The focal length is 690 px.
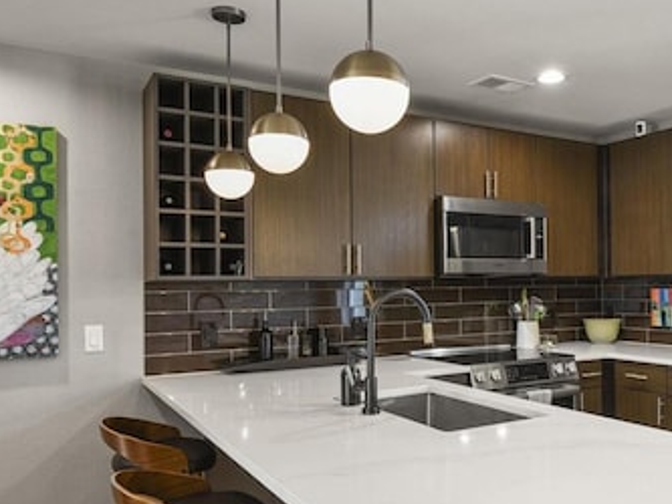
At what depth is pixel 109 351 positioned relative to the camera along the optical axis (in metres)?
3.28

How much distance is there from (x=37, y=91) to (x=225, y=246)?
3.28 feet

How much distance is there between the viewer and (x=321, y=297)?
3.75 m

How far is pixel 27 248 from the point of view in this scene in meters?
3.12

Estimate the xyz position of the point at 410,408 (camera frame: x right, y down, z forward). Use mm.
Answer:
(291, 604, 2605)

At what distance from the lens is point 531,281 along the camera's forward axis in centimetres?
440

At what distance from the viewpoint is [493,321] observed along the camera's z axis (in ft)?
14.1

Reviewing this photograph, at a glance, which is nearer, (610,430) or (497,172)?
(610,430)

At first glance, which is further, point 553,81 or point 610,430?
point 553,81

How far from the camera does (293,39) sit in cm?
293

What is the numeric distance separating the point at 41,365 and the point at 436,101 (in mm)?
2366

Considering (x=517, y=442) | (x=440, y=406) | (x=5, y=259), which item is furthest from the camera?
(x=5, y=259)

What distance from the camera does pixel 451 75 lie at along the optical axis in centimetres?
336

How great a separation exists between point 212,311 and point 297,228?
1.94ft

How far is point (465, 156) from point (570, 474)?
2.66m

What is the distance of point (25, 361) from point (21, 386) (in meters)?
0.10

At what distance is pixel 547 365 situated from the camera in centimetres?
346

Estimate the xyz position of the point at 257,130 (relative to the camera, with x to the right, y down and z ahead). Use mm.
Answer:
(-217, -352, 2102)

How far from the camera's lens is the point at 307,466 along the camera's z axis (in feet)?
5.24

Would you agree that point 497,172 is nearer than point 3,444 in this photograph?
No

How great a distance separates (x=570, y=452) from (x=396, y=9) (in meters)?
1.74

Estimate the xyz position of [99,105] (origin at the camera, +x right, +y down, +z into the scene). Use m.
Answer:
(-1.02, -0.64, 3.33)

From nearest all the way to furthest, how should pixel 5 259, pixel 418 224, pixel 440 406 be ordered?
pixel 440 406 → pixel 5 259 → pixel 418 224
